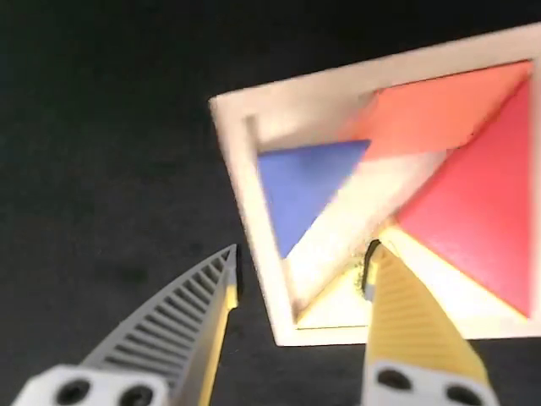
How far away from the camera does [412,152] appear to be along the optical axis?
14.2cm

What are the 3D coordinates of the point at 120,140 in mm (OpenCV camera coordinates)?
(-62, -25, 168)

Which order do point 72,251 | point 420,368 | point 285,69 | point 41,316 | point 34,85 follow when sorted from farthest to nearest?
point 41,316 > point 72,251 > point 34,85 > point 285,69 > point 420,368

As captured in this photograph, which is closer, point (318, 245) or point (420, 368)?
point (420, 368)

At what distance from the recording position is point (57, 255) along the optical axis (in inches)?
7.78

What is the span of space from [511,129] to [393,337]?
0.090 metres

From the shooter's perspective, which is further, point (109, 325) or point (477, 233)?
point (109, 325)

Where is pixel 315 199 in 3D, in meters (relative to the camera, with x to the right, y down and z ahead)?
(0.021, 0.000, 0.152)

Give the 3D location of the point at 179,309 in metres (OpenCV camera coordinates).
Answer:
(-0.020, 0.028, 0.096)

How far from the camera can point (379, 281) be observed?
0.355 feet

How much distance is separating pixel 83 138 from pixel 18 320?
0.125 m

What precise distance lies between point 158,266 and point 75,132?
0.238ft

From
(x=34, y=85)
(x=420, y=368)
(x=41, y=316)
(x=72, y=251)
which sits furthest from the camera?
(x=41, y=316)

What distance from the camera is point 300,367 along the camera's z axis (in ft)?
0.642

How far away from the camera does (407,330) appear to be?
0.089m

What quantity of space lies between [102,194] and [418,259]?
14.2 centimetres

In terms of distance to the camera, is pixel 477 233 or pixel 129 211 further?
pixel 129 211

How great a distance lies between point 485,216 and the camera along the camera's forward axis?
144 mm

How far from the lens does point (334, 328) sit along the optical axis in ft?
0.580

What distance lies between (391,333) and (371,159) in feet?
0.247

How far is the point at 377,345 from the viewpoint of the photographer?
8.5 centimetres

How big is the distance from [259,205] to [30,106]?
110 mm

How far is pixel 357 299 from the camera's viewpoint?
17.1 centimetres
